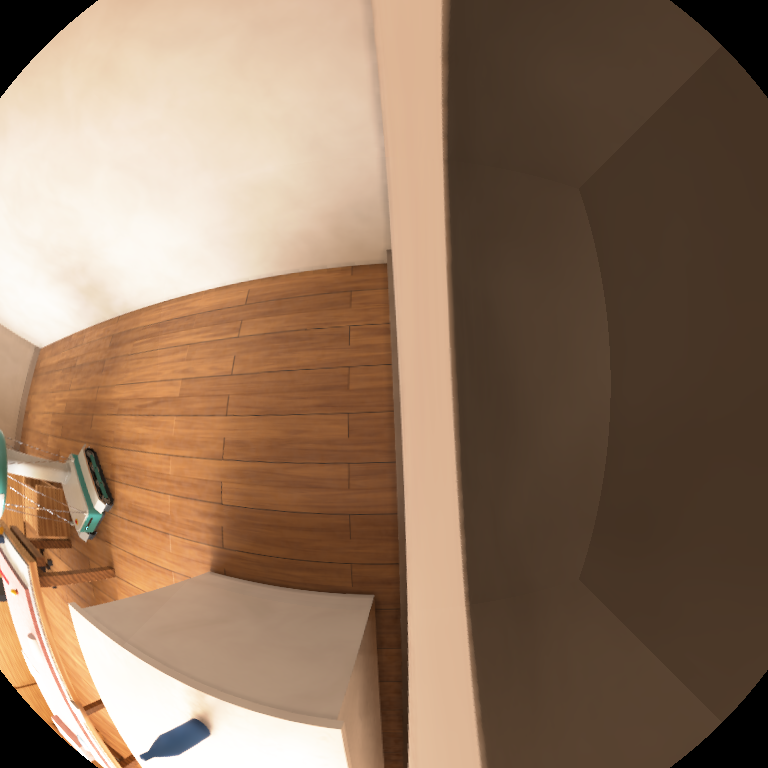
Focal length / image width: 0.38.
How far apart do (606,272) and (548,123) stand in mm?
159

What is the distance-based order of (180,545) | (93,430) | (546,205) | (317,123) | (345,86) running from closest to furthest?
(546,205)
(345,86)
(317,123)
(180,545)
(93,430)

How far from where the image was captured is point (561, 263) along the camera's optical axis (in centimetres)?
21.0

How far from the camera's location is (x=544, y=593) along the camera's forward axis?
224mm

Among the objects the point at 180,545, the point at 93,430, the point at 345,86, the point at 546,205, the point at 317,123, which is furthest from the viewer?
the point at 93,430

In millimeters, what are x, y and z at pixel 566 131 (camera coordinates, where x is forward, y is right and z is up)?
(138, 151, 209)

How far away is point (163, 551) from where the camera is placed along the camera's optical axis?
115.4cm

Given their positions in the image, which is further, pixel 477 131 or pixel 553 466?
pixel 477 131

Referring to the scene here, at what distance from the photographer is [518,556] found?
0.312m

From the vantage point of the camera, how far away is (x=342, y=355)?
1.474 metres

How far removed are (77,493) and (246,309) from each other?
72.13 inches

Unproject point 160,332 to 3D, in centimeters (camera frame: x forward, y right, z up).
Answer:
(165.1, -163.9, 37.8)

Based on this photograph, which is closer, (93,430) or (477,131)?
(477,131)

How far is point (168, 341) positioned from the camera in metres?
1.615

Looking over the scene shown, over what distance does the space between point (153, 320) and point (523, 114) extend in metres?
2.468

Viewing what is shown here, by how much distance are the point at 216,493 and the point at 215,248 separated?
1392 millimetres

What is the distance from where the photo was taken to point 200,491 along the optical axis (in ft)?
4.183

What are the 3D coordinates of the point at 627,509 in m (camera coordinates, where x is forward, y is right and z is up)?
(0.133, 0.165, -0.085)

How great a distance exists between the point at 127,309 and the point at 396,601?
9.458ft

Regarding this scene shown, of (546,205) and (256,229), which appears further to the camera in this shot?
(256,229)

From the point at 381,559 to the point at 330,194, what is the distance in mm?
1715

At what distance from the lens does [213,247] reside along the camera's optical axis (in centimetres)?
137.1

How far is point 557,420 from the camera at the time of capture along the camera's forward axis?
244mm
